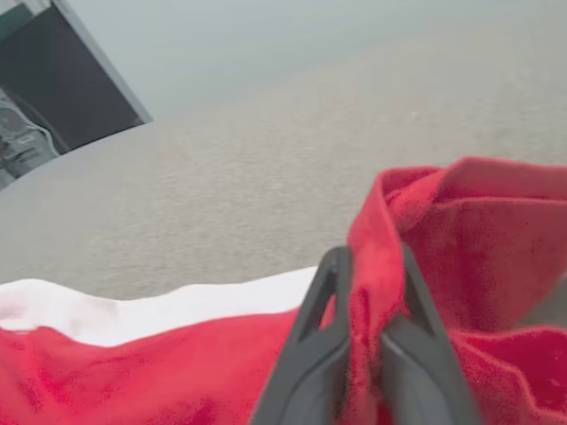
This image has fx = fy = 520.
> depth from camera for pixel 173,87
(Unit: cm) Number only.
97.6
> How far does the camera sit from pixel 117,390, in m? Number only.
0.197
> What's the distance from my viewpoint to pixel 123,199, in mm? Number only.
421
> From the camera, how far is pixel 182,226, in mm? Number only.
335
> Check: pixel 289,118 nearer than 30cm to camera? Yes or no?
No.
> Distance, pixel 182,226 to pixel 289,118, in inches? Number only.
4.6
